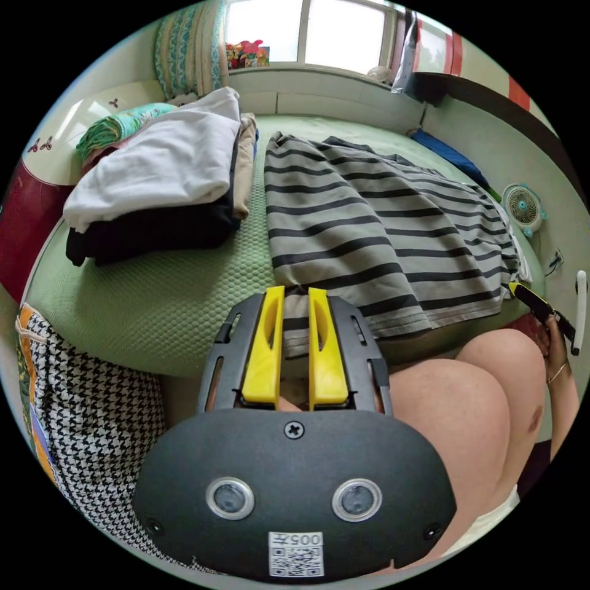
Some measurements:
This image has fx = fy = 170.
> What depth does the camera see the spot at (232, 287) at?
7.6 inches
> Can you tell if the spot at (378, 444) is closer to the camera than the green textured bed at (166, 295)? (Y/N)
Y
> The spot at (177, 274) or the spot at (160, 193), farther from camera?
The spot at (177, 274)
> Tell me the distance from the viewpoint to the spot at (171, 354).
6.9 inches
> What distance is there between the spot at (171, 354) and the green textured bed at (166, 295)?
2.9 inches
